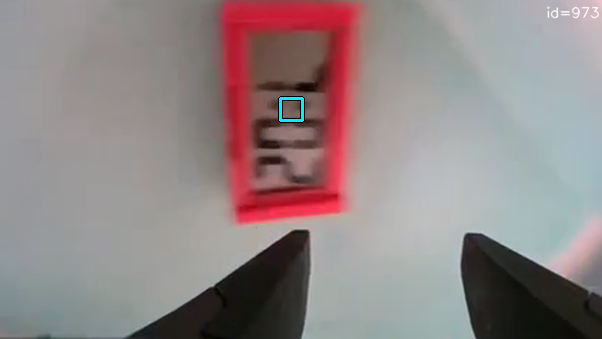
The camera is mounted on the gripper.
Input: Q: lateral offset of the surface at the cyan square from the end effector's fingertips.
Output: Left 0.024 m
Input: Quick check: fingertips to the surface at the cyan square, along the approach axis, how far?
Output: Roughly 0.031 m
